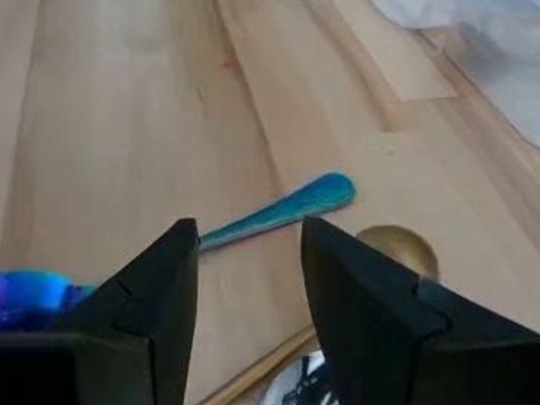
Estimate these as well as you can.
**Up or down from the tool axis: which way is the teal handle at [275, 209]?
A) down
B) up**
A

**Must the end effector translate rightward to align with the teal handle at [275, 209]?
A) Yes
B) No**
A

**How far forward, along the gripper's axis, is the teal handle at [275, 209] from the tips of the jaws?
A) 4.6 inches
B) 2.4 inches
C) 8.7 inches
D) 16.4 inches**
A

